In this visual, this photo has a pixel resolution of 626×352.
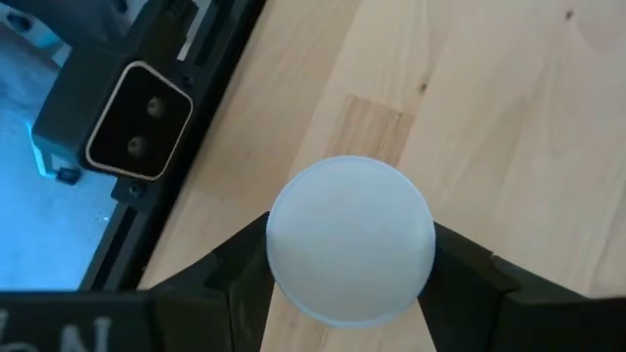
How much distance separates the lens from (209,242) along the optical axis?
15.4 cm

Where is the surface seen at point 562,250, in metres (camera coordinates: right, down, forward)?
(0.109, 0.033, 0.136)

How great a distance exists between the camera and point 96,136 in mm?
112

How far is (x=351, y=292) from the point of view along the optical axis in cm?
7.8

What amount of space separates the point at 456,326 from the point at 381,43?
0.134m

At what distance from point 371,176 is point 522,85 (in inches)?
4.53

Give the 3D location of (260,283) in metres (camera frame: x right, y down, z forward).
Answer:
(-0.013, 0.027, 0.079)

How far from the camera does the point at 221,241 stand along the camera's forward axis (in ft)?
0.504

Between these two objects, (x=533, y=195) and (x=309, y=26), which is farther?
(x=309, y=26)

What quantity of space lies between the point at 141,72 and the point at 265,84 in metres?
0.060

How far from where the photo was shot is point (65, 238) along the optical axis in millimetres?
864

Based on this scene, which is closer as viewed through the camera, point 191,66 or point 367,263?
point 367,263

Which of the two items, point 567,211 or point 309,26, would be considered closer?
point 567,211

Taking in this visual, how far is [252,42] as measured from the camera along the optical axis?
0.168 metres

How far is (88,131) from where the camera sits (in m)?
0.111

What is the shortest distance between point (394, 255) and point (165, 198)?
0.412 feet

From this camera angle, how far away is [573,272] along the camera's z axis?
5.29 inches
